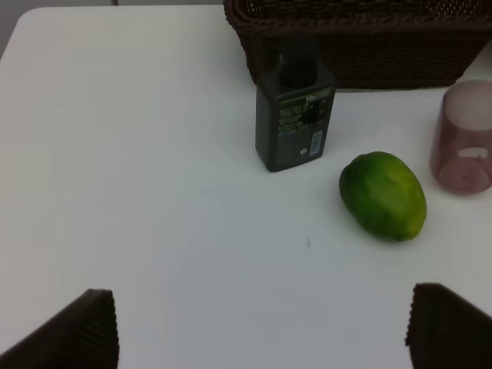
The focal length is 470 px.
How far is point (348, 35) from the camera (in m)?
0.399
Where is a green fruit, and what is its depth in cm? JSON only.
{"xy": [383, 196], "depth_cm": 32.9}
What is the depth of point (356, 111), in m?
0.452
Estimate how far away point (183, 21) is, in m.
0.556
